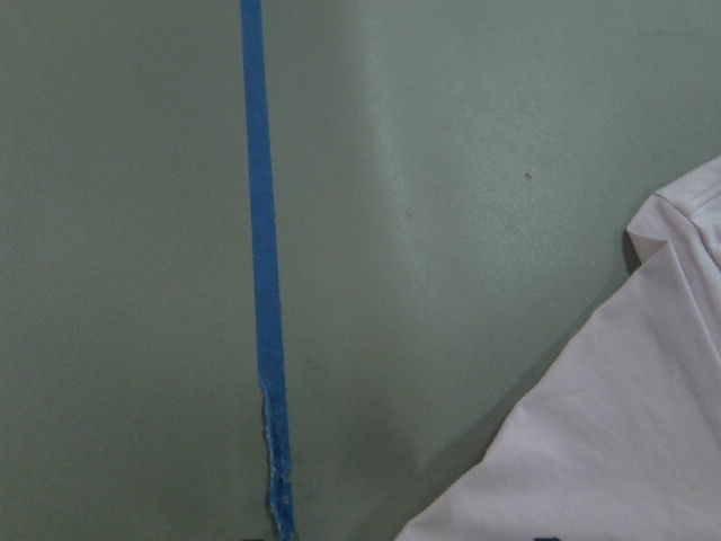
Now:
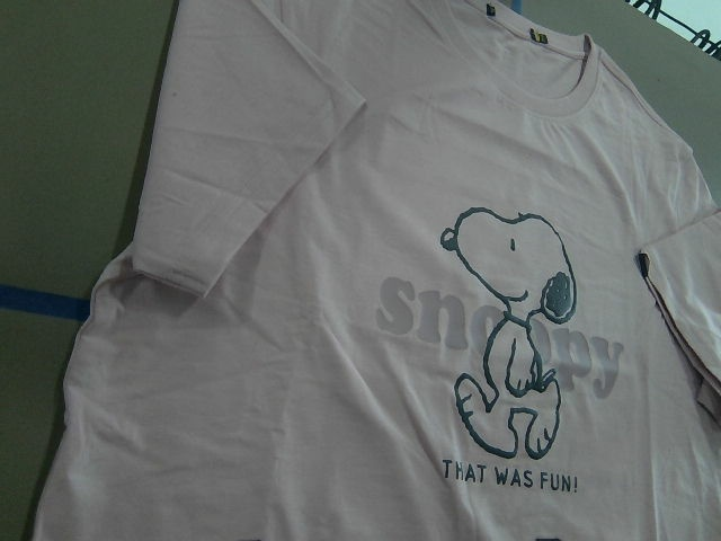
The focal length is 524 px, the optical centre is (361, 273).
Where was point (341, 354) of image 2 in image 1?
out of view
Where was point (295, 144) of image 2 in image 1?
out of view
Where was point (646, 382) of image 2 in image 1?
out of view
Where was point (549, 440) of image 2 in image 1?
out of view
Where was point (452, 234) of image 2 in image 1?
out of view
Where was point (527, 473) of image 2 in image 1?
out of view
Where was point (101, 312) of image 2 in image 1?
out of view
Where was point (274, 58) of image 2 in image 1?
out of view
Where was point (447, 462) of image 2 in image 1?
out of view
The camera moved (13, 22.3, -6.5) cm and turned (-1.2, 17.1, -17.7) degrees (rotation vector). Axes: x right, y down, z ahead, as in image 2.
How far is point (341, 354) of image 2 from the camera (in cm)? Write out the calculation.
Same point in image 1: out of view, so can't triangulate
Depth ≈ 29.1 cm
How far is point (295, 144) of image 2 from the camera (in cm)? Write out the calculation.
Same point in image 1: out of view, so can't triangulate
Depth ≈ 30.9 cm
